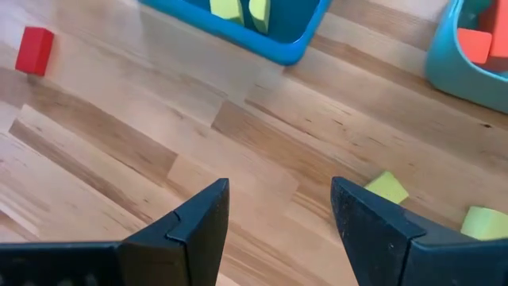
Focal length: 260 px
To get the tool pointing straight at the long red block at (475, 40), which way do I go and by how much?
184mm to the right and 62mm up
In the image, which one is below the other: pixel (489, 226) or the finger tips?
pixel (489, 226)
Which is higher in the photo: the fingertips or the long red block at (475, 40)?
the long red block at (475, 40)
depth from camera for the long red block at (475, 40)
231mm
